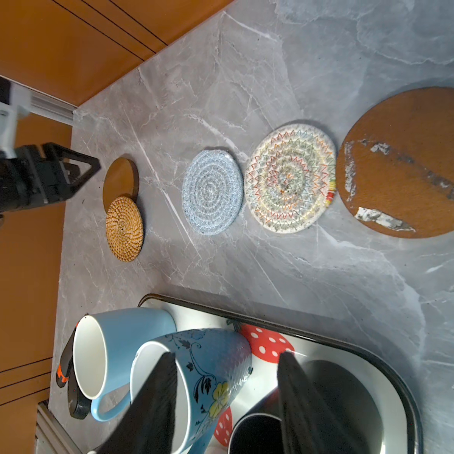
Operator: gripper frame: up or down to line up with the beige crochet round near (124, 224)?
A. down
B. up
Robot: A.
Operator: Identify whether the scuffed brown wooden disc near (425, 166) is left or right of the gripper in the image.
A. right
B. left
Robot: A.
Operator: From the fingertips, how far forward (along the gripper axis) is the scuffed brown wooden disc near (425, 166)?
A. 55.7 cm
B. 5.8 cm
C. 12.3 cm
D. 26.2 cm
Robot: C.
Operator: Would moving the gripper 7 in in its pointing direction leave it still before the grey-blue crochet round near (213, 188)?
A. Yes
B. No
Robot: A.
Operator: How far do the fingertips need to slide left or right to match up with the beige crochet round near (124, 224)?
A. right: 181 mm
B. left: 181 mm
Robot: B.
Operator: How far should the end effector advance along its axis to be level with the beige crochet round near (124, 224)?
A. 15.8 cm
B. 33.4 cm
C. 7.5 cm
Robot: B.
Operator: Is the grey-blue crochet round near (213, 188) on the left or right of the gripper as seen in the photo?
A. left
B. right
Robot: A.
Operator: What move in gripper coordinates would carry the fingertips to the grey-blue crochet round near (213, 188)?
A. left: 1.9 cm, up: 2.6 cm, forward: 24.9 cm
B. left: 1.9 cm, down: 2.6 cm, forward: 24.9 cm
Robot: B.
